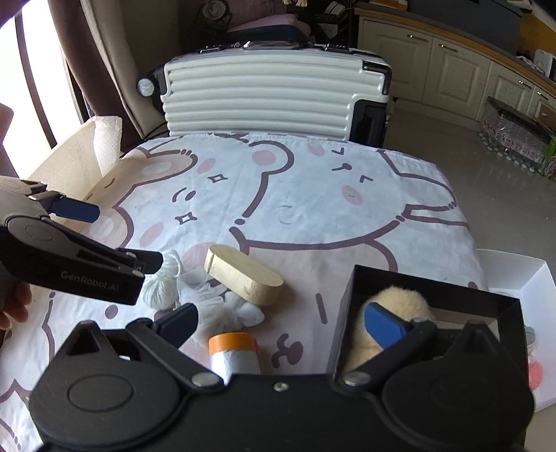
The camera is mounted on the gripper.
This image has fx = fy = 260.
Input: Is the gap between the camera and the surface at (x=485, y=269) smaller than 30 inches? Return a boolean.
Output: True
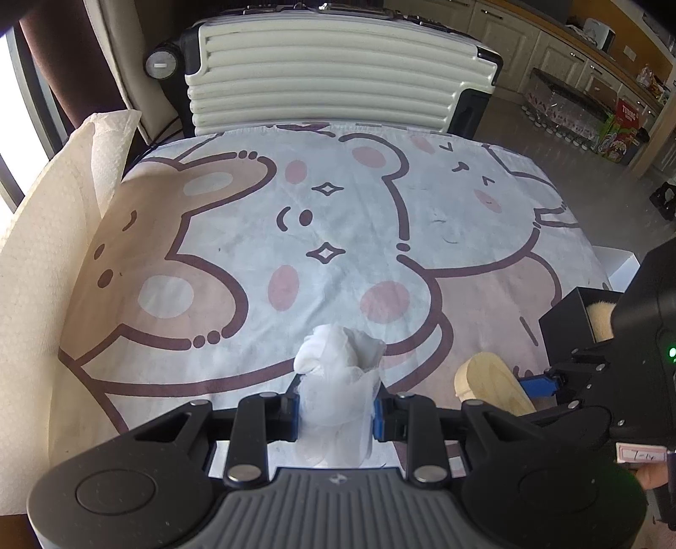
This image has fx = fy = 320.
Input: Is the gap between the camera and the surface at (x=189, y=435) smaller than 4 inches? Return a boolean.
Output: True
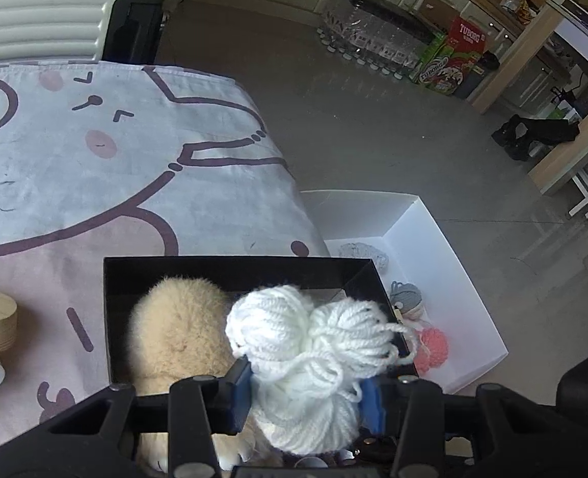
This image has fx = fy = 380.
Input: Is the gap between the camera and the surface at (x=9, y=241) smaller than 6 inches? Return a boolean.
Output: False
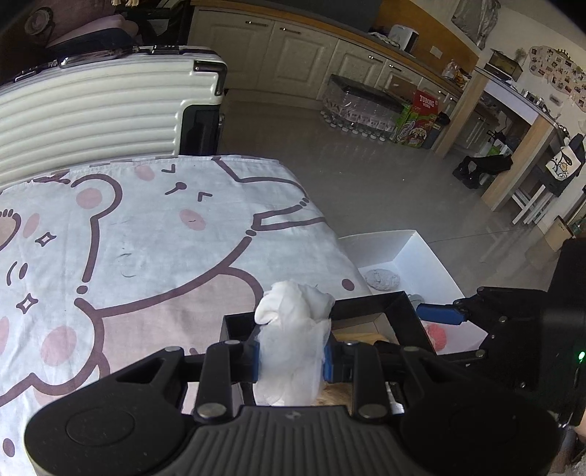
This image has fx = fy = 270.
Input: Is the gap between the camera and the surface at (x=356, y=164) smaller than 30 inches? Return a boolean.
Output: False
